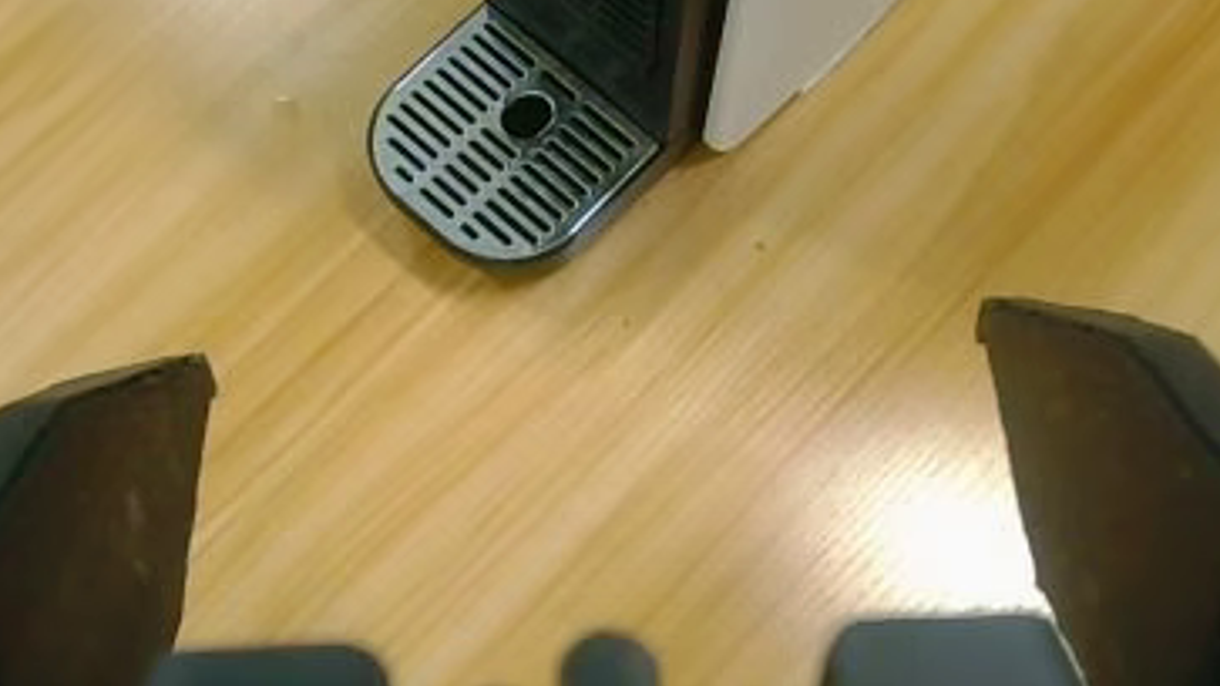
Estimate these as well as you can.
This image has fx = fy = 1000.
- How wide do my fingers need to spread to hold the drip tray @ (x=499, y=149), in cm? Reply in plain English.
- The real-world width of the drip tray @ (x=499, y=149) is close to 8 cm.
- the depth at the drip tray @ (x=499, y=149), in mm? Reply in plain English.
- The distance between the lens and the drip tray @ (x=499, y=149) is 336 mm.
